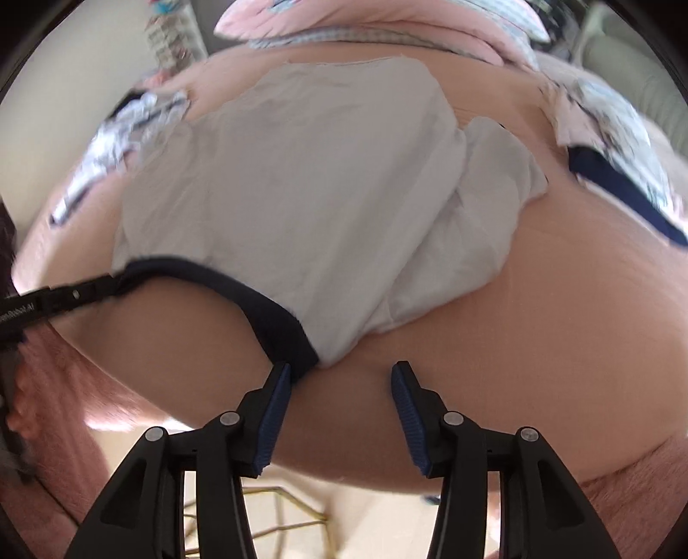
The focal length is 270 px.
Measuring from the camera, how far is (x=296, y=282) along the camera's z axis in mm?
135

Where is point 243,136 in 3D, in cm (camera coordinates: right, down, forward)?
(-8.9, -14.7, 19.7)

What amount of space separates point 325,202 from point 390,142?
0.067 metres

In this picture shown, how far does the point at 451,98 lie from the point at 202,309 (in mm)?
347

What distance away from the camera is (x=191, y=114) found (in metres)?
0.297

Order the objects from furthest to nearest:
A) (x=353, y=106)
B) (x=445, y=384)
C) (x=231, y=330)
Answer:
(x=353, y=106), (x=231, y=330), (x=445, y=384)

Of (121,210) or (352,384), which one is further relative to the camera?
(121,210)

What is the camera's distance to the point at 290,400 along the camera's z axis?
0.394ft

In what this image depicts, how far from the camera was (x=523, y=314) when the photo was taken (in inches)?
4.83

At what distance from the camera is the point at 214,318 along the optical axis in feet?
0.466

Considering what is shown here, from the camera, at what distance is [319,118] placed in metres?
0.187

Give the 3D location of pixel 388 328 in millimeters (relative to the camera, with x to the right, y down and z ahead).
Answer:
(23, 15, 128)

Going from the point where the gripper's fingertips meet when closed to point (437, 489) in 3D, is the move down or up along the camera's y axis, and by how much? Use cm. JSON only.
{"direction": "down", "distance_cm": 5.1}

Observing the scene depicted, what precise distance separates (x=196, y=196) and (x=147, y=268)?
2.72 inches

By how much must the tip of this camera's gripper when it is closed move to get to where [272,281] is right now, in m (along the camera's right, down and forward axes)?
(-0.038, -0.046, 0.010)

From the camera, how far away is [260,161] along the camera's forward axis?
0.179 m

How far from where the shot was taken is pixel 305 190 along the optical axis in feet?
0.519

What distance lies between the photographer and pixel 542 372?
10.8cm

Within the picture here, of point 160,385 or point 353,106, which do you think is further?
point 353,106

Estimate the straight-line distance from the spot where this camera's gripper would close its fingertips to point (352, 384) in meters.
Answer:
0.011

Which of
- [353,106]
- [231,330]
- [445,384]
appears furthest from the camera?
[353,106]

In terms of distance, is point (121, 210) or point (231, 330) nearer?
point (231, 330)

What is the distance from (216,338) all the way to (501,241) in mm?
171

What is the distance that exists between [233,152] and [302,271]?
0.475ft

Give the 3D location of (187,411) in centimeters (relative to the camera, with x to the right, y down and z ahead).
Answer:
(-8.6, 6.3, 12.1)

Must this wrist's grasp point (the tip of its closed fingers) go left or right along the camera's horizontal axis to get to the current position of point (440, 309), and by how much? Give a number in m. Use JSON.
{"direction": "right", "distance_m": 0.050}

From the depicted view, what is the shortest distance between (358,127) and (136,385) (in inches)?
9.64
